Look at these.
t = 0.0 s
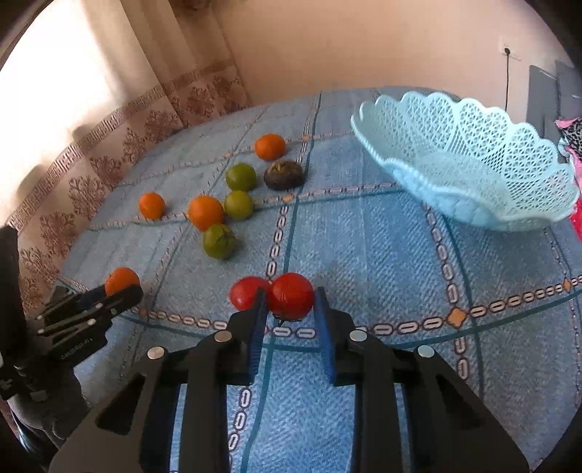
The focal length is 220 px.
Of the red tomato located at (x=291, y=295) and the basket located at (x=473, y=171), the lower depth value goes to the red tomato.
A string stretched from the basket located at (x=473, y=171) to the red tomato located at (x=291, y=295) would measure 20.9 cm.
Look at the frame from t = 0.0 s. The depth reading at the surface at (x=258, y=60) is 87.8 cm.
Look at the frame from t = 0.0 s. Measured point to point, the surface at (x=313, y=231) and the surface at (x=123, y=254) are 25.0 cm apart.
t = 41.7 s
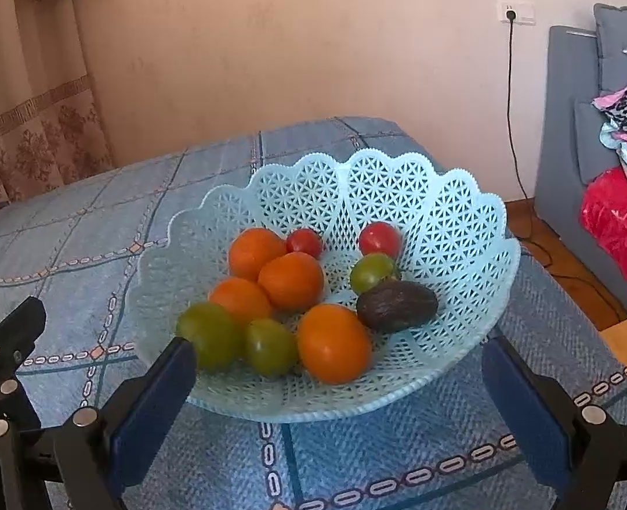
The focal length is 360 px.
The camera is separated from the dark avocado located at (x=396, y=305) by 17.1 cm.
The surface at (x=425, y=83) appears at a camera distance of 110.6 cm.
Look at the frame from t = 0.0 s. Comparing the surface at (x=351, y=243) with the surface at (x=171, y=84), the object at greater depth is the surface at (x=171, y=84).
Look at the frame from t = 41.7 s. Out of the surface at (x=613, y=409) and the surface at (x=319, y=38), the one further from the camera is the surface at (x=319, y=38).
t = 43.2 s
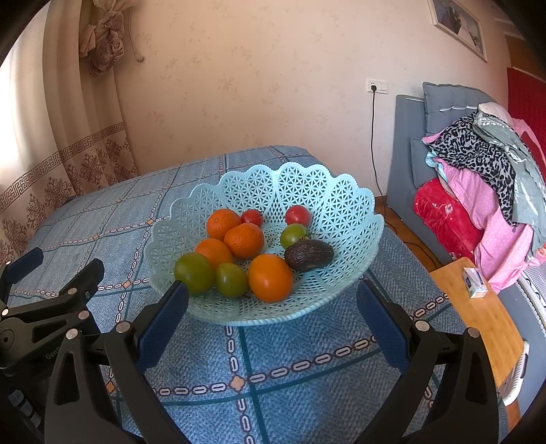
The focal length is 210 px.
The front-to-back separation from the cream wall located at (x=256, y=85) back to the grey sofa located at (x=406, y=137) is 14.8 cm.
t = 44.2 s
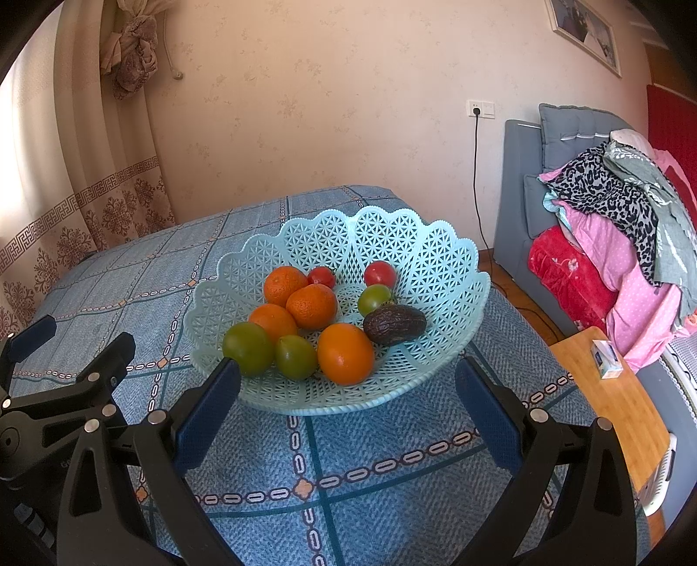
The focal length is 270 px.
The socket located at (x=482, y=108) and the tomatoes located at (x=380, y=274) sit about 134.1 cm from each other.
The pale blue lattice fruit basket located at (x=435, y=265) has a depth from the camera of 21.7 cm.
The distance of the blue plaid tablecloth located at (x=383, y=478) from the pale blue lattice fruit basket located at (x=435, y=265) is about 16.6 cm.
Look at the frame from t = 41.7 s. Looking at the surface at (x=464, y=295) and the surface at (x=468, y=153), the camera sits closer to the surface at (x=464, y=295).
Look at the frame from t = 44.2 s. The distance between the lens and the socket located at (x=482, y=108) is 99.7 cm.
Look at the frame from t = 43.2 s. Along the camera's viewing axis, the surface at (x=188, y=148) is 107.5 cm out.
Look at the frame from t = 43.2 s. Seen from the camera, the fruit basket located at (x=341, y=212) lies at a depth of 21.5 cm.
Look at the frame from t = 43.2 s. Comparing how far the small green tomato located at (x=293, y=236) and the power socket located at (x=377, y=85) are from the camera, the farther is the power socket.
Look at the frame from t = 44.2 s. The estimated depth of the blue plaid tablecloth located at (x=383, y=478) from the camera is 11.5 cm.
